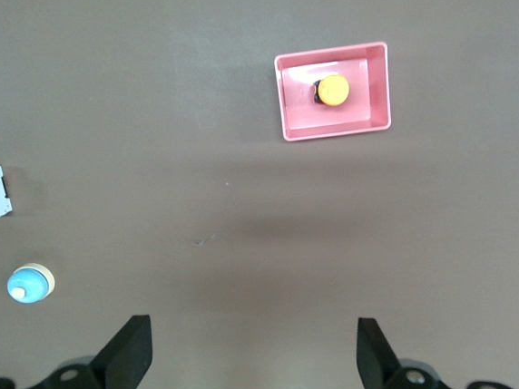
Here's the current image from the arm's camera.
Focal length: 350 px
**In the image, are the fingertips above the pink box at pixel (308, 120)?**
no

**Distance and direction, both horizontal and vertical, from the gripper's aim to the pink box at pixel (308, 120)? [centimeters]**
5.6 cm to the right, 13.6 cm up

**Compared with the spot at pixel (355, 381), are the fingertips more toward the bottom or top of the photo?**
top

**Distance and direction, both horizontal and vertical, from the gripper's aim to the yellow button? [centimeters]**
8.1 cm to the right, 16.8 cm up

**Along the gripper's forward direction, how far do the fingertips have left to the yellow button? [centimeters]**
about 29.8 cm

